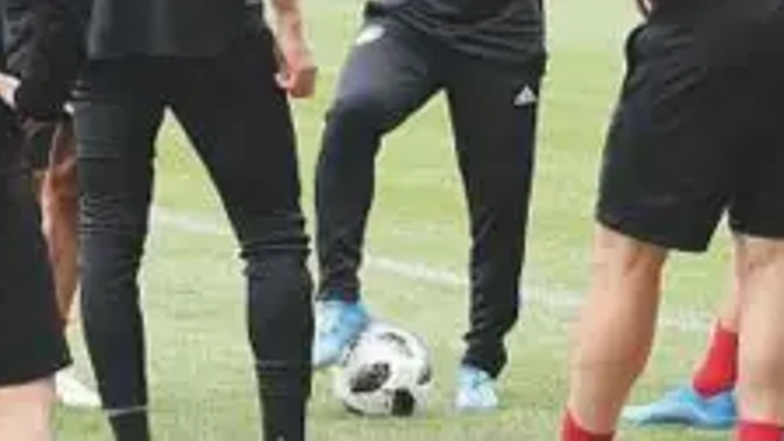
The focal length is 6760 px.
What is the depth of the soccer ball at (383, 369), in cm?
1728.1
